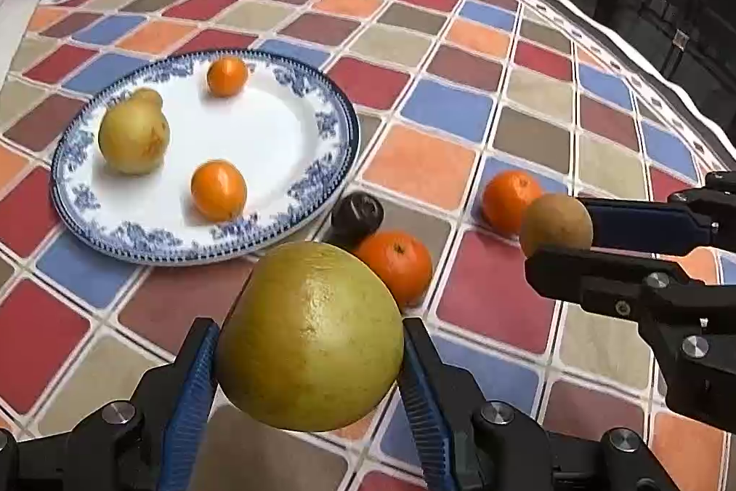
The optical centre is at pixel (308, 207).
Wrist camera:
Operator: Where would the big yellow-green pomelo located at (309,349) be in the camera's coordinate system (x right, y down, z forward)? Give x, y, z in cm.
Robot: (0.1, 2.8, 9.0)
